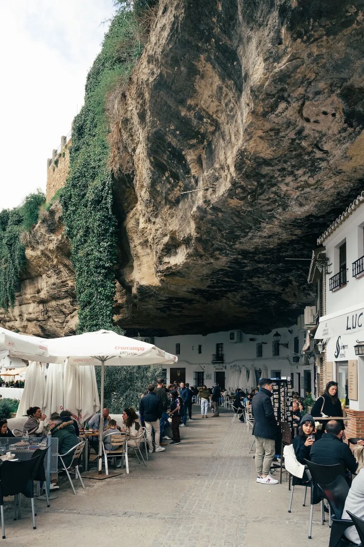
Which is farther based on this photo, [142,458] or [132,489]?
[142,458]

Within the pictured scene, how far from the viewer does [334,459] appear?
18.8ft

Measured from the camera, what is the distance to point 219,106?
11.0 metres

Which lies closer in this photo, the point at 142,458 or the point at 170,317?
the point at 142,458

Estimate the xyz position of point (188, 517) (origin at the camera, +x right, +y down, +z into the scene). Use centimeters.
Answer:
(9, 318, 640)

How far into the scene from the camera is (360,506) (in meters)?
4.31

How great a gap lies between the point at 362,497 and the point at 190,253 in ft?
38.4

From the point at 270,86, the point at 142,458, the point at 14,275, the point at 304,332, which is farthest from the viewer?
the point at 14,275

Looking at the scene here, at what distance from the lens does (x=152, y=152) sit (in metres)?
13.9

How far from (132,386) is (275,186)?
9305 mm

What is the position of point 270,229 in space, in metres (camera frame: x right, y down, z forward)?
(2.42, -1.19, 13.32)

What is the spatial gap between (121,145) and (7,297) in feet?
51.6

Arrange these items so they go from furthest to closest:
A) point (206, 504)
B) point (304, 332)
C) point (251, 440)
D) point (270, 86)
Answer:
point (304, 332), point (251, 440), point (270, 86), point (206, 504)

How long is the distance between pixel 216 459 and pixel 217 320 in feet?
53.6

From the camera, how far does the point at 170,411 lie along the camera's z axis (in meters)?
13.9

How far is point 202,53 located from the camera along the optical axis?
1030cm

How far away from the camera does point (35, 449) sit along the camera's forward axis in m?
7.34

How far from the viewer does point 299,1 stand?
7156mm

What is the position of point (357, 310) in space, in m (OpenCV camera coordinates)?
(3.35, 0.70, 9.34)

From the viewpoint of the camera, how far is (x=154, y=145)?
13.6 metres

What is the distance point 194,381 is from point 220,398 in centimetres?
228

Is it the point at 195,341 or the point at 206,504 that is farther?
the point at 195,341

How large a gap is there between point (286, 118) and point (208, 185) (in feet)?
11.9
